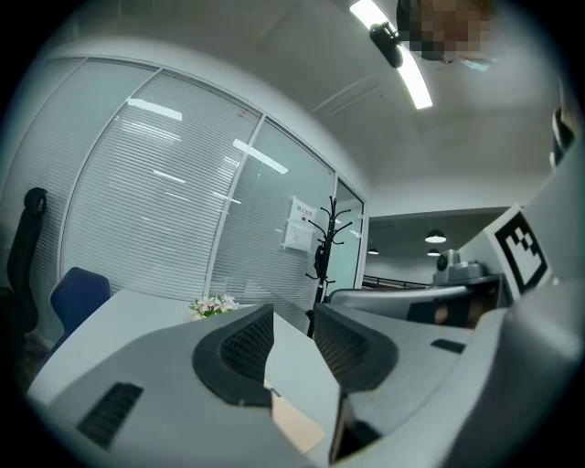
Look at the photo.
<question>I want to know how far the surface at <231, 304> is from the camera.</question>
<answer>51.9cm.</answer>
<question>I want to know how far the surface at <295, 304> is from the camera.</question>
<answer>122.4cm.</answer>
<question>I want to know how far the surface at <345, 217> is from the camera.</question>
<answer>185.1cm.</answer>
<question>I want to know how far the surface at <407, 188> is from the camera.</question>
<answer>177.0cm.</answer>
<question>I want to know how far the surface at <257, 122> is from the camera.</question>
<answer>102.5cm.</answer>
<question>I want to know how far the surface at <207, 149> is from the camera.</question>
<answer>78.6cm.</answer>
